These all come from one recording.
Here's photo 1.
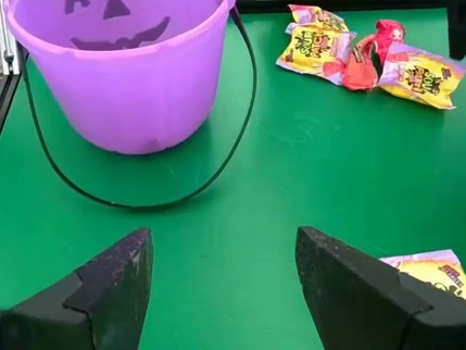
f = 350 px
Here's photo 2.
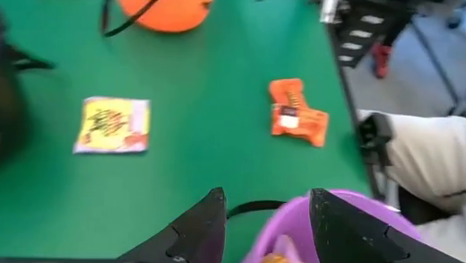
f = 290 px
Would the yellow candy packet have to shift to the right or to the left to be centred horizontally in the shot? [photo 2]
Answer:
Right
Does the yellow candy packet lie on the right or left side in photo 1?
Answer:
Right
